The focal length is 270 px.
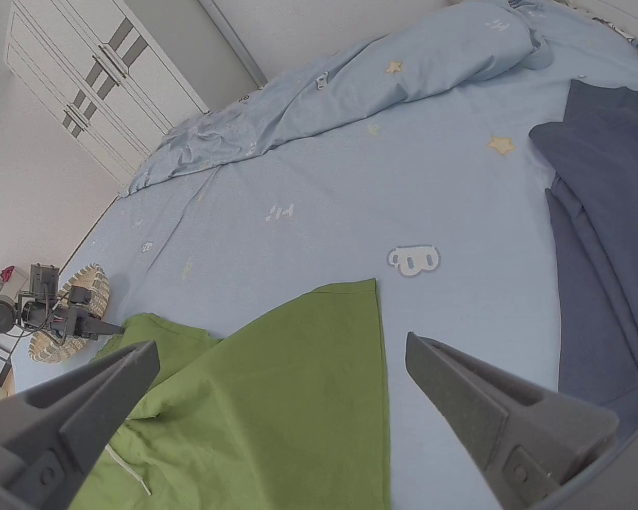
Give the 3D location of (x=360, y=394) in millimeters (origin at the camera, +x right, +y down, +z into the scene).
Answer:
(36, 116, 214)

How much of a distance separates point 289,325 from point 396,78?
1.493 feet

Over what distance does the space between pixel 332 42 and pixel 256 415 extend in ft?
5.257

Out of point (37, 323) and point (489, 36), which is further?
point (489, 36)

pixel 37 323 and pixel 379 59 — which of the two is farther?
pixel 379 59

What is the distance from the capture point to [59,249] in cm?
224.5

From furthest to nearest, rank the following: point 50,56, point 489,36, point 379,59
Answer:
1. point 50,56
2. point 379,59
3. point 489,36

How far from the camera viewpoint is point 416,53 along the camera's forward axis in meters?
0.412

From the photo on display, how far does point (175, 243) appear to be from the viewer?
0.525 m

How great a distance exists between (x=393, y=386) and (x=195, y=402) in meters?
0.186

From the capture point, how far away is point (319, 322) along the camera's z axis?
0.270 meters

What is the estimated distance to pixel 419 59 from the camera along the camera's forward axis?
0.405 metres

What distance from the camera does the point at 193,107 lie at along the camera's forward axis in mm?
1155

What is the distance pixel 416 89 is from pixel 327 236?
0.326m

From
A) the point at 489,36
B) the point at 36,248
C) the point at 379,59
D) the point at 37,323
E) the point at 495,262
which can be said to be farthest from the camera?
the point at 36,248

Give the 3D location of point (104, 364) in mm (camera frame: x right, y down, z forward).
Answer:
(-62, 36, 63)

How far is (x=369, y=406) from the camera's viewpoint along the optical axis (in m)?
0.206

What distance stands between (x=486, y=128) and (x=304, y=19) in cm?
133.9

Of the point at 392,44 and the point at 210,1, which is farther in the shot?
the point at 210,1

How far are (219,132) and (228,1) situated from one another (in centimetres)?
111.9

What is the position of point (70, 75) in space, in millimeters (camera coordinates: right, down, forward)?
(-1577, -1118, 996)

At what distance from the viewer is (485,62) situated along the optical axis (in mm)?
346

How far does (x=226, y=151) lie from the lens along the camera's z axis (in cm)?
65.5
